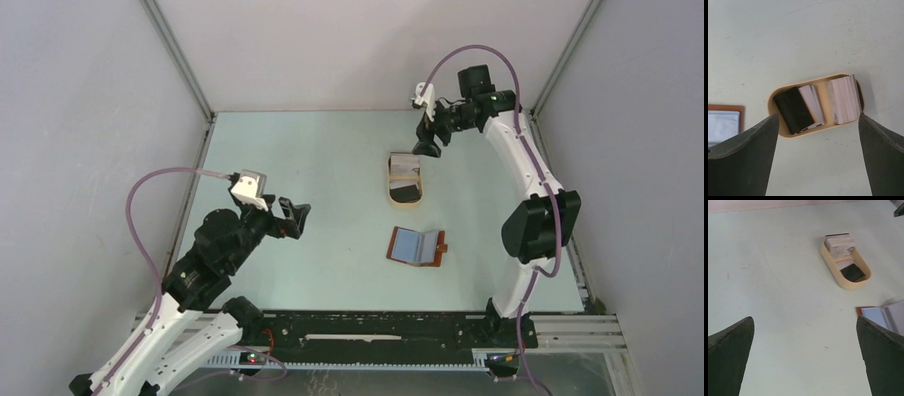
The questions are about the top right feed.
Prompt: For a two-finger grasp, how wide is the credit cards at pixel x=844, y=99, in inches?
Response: 2.3 inches

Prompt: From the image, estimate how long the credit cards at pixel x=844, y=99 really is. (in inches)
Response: 3.4 inches

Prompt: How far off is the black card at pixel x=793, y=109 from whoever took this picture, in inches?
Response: 14.2 inches

